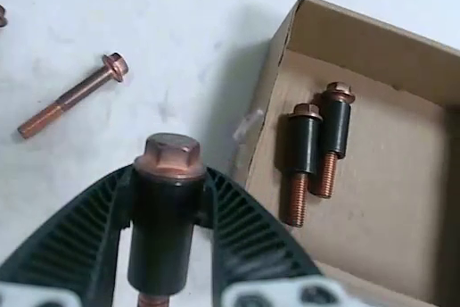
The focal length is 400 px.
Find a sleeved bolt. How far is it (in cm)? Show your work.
Position in the image: (168, 221)
Endpoints: (132, 227), (193, 230)
Size in pixels = √((193 - 132)² + (230 - 227)²) = 61 px
Real size ≈ 1.9 cm
Depth = focal length × real size / size in pixels = 400 × 1.9 / 61 = 12.5 cm
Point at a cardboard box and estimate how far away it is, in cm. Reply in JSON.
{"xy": [272, 87], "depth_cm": 21.6}
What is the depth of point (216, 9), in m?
0.288
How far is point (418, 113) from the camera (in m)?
0.277
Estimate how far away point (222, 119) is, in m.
0.257
